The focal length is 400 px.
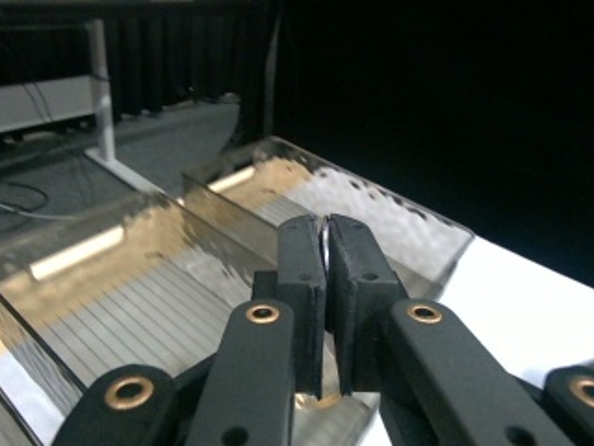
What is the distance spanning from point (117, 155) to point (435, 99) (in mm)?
1468

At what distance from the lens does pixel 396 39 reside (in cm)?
101.9

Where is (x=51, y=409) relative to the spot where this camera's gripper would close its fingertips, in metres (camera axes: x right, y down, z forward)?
(-0.172, 0.118, 0.150)

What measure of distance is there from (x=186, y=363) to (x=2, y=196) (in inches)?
61.39

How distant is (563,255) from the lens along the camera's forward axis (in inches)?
35.21

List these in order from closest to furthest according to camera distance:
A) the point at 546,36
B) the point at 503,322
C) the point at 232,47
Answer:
the point at 503,322 < the point at 546,36 < the point at 232,47

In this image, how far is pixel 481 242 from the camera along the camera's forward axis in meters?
0.531

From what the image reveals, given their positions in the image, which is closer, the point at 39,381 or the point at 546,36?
the point at 39,381

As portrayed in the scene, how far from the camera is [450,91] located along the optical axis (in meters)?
0.967

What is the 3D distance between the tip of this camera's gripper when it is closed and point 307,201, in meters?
0.402

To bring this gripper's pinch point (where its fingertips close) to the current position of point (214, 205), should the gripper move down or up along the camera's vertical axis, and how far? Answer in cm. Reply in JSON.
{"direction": "up", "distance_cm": 2.4}

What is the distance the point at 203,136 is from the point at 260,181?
176.4 centimetres

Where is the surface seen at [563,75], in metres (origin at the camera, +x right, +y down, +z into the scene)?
(0.529, -0.294, 0.812)

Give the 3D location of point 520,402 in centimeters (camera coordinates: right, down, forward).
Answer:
(2.9, 2.3, 5.2)

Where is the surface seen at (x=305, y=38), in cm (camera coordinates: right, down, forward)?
(2.4, -55.7, 121.3)

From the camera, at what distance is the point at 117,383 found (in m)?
0.056

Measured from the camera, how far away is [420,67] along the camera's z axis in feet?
3.277

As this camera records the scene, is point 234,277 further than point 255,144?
No

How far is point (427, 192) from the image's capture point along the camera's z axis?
106.8 cm

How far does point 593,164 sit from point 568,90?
0.514ft

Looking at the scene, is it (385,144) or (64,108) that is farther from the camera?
(64,108)

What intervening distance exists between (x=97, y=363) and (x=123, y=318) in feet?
0.146

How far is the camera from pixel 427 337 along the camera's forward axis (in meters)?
0.066

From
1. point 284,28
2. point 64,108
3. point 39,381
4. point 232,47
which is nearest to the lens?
point 39,381

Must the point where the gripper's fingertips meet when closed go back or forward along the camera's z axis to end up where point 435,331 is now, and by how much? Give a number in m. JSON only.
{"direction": "back", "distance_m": 0.047}

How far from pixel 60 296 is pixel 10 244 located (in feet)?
0.217

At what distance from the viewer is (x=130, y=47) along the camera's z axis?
1.952 metres
